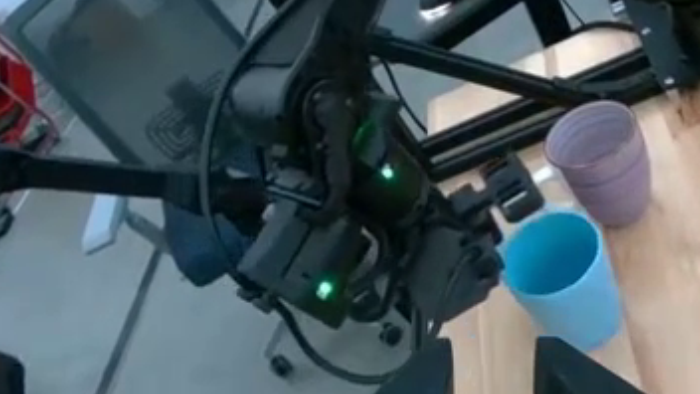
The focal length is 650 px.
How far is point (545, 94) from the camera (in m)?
0.728
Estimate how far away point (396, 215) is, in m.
0.437
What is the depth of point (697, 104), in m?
0.690
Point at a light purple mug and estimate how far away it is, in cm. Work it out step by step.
Position in the image: (595, 146)
Opposite edges: (571, 110), (643, 210)
Size in pixels = sqrt((643 - 571)**2 + (210 - 110)**2) = 123 px
Real size ~ 11.7 cm
Depth = focal length * real size / size in pixels = 650 * 11.7 / 123 = 61.8 cm
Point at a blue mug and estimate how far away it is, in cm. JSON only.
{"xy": [583, 313], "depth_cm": 51.8}
